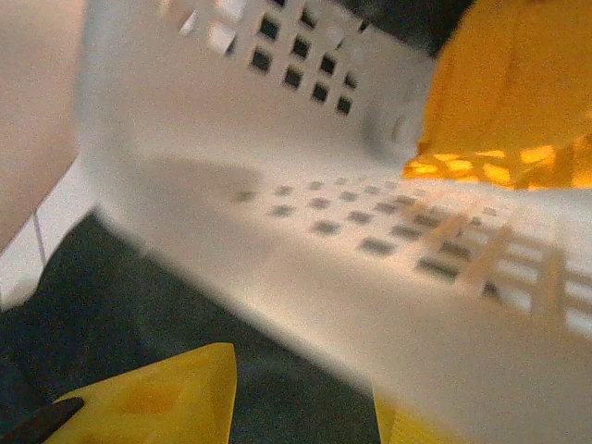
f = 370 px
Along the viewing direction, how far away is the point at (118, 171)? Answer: 0.092 metres
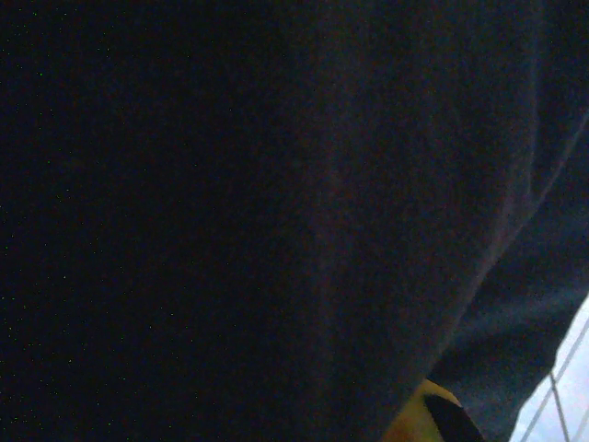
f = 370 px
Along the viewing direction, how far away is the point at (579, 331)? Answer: 0.257 metres
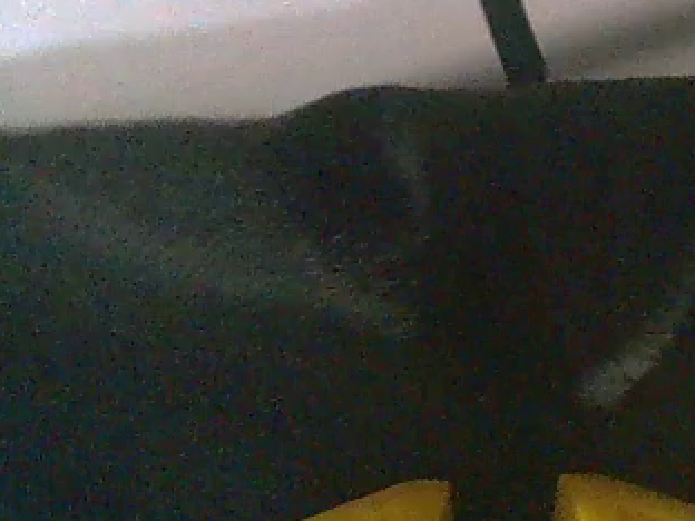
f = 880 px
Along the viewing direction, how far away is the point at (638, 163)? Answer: 0.084 metres
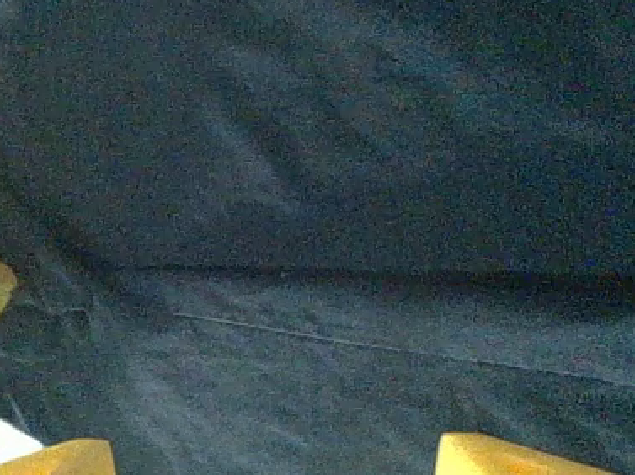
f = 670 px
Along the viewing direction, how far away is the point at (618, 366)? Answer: 0.190 metres
